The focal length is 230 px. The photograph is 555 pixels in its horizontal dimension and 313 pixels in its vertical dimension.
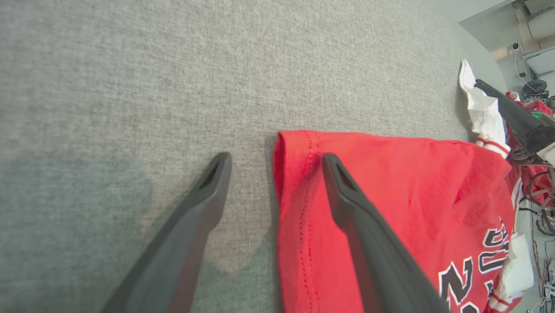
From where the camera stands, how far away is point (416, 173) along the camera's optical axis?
0.545 feet

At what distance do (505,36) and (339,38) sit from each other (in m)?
3.290

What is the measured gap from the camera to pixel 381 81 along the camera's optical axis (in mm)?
160

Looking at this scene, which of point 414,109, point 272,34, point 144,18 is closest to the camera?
point 144,18

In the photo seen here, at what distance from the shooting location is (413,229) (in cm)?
16.0

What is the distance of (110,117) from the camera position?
0.238 ft

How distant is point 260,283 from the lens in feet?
0.321

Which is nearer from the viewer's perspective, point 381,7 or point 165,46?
point 165,46

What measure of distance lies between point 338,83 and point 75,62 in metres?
0.123

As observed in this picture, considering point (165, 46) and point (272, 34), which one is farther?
point (272, 34)

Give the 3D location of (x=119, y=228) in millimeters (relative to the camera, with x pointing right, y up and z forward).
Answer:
(-52, -24, 72)

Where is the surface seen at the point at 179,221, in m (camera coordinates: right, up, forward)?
(-0.029, -0.019, 0.066)

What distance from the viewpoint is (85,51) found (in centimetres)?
7.0

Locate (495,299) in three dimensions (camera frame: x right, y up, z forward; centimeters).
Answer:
(24.1, -15.9, 24.8)

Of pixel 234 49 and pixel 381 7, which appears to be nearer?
pixel 234 49

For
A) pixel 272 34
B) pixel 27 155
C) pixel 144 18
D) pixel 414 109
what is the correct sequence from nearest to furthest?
pixel 27 155 < pixel 144 18 < pixel 272 34 < pixel 414 109

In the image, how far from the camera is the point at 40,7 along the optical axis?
6.4 centimetres

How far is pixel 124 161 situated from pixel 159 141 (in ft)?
0.043

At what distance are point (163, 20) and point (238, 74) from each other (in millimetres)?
36

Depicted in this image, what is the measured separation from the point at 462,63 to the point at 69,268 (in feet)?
1.268

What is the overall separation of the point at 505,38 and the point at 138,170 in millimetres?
3382

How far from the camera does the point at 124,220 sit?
0.073 meters

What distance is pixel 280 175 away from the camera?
106 mm
